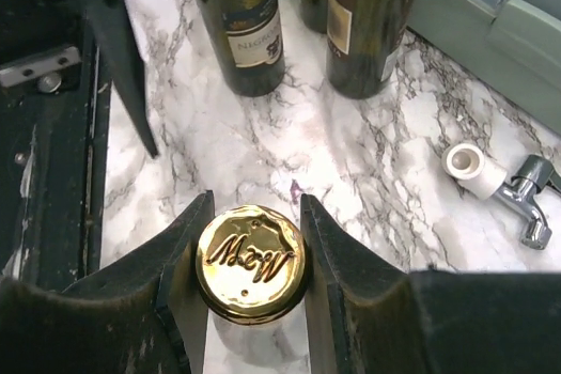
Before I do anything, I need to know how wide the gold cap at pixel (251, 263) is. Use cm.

I'd put it at 3 centimetres.

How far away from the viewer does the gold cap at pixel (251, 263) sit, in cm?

It's roughly 10 centimetres from the lens.

